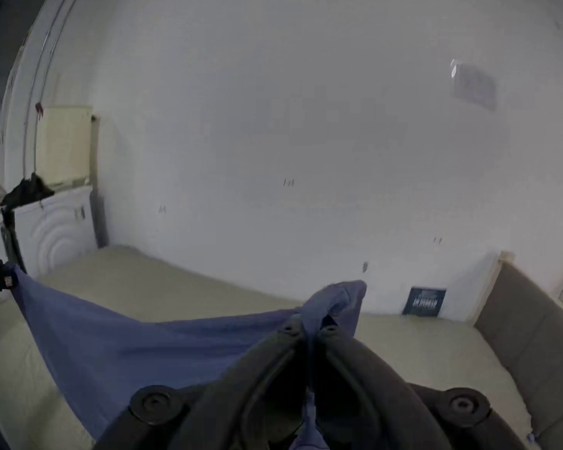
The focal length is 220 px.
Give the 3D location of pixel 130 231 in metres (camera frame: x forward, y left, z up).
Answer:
(1.121, 0.907, -0.042)

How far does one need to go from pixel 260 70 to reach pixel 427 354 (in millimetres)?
1208

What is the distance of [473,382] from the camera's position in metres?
0.367

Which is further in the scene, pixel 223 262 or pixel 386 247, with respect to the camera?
pixel 223 262

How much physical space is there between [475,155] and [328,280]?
0.787m

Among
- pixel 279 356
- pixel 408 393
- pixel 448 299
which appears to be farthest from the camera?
pixel 448 299

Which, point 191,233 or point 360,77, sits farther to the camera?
point 191,233

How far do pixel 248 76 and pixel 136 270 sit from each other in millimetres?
1006

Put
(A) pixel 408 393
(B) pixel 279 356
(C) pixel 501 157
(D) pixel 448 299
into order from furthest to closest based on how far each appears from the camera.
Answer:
1. (D) pixel 448 299
2. (C) pixel 501 157
3. (B) pixel 279 356
4. (A) pixel 408 393

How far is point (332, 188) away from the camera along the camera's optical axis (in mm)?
763

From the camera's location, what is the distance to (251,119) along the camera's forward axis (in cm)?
77.2

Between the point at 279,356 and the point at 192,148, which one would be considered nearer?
the point at 279,356

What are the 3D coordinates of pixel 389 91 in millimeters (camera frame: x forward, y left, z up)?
(610, -367, 478)

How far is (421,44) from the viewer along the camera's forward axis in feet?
1.673

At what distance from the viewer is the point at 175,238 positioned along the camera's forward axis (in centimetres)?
101.9

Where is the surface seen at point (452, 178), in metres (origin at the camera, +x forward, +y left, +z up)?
(0.626, -0.627, 0.174)

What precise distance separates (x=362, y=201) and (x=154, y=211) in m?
0.996

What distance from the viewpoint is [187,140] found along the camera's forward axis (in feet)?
2.848

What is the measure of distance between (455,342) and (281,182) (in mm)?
916

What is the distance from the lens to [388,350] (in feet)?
1.921

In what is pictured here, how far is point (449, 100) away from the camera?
0.547 metres

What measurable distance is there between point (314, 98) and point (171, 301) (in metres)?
0.936

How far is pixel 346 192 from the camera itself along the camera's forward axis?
0.753 m
